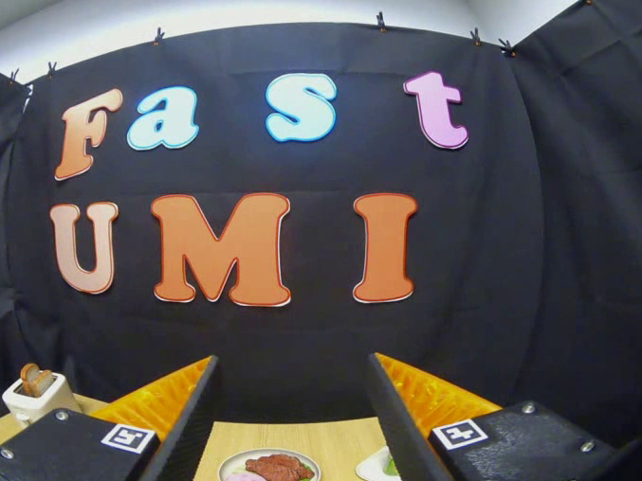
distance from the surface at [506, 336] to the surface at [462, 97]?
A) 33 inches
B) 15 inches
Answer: A)
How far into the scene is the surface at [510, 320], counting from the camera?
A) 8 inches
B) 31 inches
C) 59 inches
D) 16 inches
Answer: B)
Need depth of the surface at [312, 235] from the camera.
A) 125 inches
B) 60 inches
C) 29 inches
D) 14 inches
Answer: C)
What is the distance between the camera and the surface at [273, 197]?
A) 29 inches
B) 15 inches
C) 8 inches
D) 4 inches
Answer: A)
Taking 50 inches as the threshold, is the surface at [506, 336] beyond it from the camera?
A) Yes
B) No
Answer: B)
